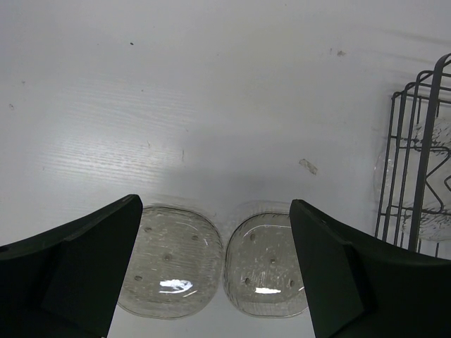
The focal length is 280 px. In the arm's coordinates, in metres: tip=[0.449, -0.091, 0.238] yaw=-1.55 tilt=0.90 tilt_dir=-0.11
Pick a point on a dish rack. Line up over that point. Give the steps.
Dish rack: pixel (407, 186)
Going straight down, the gripper lands at: (195, 185)
Offset right in the image: about 0.310 m
Offset up in the image: about -0.002 m
Image right, in the arm's axes = (cos(yaw), sin(yaw)) = (cos(-1.55), sin(-1.55)) = (0.021, -1.000)
Image up, in the arm's axes = (-sin(yaw), cos(yaw)) = (1.000, 0.021)
Move = offset right * image right + offset up * image up = 0.310 * (0.021, -1.000) + (-0.002) * (1.000, 0.021) = (0.005, -0.310) m
Goal = tip + move = (0.449, -0.091) + (0.005, -0.310) = (0.454, -0.401) m
Distance to move = sqrt(0.005^2 + (-0.310)^2) = 0.310 m
Lined up before the move (within 0.02 m)? 0.310 >= 0.02, so no
